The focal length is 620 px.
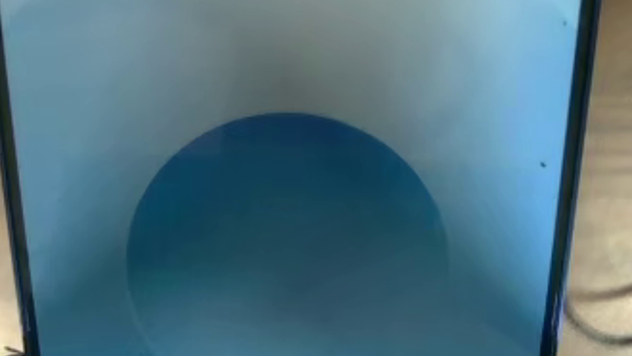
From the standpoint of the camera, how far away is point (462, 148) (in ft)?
0.260

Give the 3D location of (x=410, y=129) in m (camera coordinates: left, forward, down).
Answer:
(-0.012, 0.079, -0.006)

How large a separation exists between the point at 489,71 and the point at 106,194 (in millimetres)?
52

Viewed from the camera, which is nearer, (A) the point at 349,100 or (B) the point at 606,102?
(A) the point at 349,100

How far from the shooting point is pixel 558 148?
0.258ft

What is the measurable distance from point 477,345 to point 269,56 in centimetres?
4.9

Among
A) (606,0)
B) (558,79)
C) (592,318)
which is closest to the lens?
(558,79)

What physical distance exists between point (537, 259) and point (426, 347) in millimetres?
20

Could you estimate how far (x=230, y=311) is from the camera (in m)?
0.087

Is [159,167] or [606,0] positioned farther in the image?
[606,0]

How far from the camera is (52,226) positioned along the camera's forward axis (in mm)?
83

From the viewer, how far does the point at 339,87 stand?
0.254 ft

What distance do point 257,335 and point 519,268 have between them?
0.122ft

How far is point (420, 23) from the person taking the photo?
75 mm

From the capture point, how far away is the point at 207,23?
0.076m

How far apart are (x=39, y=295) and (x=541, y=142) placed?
0.070 metres

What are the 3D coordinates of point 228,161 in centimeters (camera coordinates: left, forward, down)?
(1.1, 8.0, -0.2)

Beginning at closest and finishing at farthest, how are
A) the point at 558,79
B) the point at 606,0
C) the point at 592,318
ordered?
the point at 558,79 → the point at 606,0 → the point at 592,318

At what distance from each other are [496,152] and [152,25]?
0.150 feet

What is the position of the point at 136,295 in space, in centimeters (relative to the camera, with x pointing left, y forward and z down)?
(2.5, 8.6, 1.6)

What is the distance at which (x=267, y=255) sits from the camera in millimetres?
84

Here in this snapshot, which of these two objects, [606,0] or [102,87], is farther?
[606,0]

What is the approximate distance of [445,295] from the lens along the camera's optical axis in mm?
85
